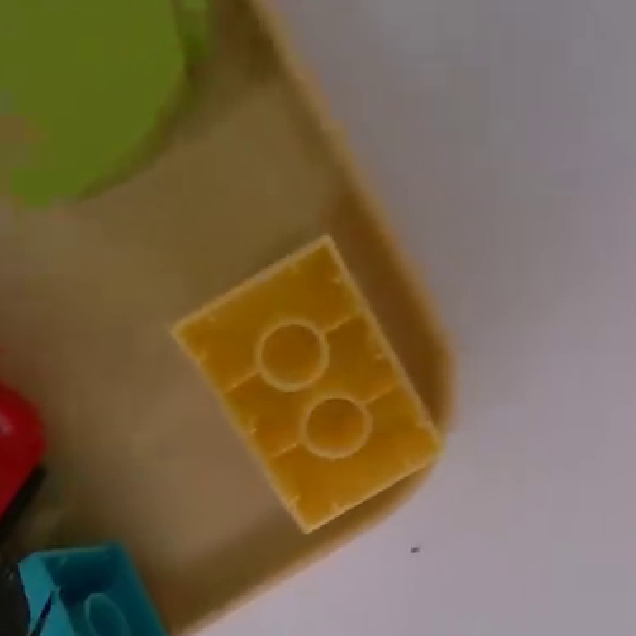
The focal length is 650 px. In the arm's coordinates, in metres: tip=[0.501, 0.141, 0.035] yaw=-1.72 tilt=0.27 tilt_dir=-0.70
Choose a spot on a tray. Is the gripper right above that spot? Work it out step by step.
Tray: pixel (326, 139)
Going straight down, the gripper lands at: (307, 499)
Gap right in the image: about 0.007 m
Gap up in the image: about 0.069 m
Image right, in the arm's axes = (cos(yaw), sin(yaw)) = (cos(-1.72), sin(-1.72)) = (-0.149, -0.989)
Image up, in the arm's axes = (-sin(yaw), cos(yaw)) = (0.989, -0.149)
Move = gap right * image right + gap up * image up = 0.007 * (-0.149, -0.989) + 0.069 * (0.989, -0.149) = (0.067, -0.017) m
Goal = tip + move = (0.501, 0.141) + (0.067, -0.017) = (0.568, 0.124) m
Distance to move = sqrt(0.067^2 + (-0.017)^2) = 0.069 m
Lined up (within 0.02 m)? 0.069 >= 0.02, so no
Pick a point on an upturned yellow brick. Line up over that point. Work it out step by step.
Upturned yellow brick: pixel (311, 392)
Going straight down, the gripper lands at: (307, 499)
Gap right in the image: about 0.002 m
Gap up in the image: about 0.022 m
Image right, in the arm's axes = (cos(yaw), sin(yaw)) = (cos(-1.72), sin(-1.72)) = (-0.149, -0.989)
Image up, in the arm's axes = (-sin(yaw), cos(yaw)) = (0.989, -0.149)
Move = gap right * image right + gap up * image up = 0.002 * (-0.149, -0.989) + 0.022 * (0.989, -0.149) = (0.021, -0.005) m
Goal = tip + move = (0.501, 0.141) + (0.021, -0.005) = (0.522, 0.136) m
Distance to move = sqrt(0.021^2 + (-0.005)^2) = 0.022 m
Lined up already (within 0.02 m)? 0.022 >= 0.02, so no
